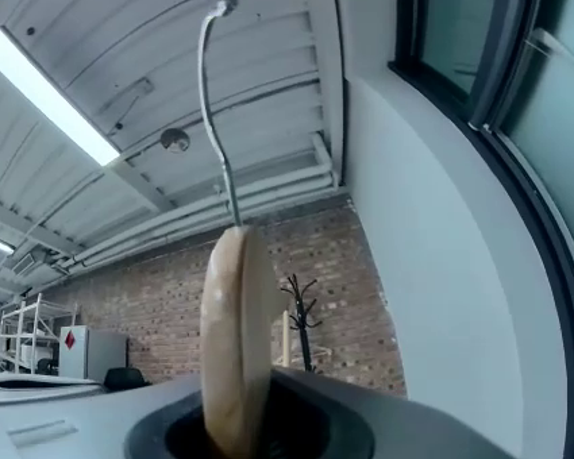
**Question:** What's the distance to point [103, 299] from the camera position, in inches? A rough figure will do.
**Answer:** 75 inches

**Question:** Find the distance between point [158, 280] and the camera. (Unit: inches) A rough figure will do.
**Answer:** 74 inches

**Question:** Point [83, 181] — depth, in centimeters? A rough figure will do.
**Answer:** 146 centimeters

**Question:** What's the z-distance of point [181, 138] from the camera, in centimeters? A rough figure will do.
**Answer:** 113 centimeters

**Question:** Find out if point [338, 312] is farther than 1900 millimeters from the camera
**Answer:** nope

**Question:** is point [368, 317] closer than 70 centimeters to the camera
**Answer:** nope

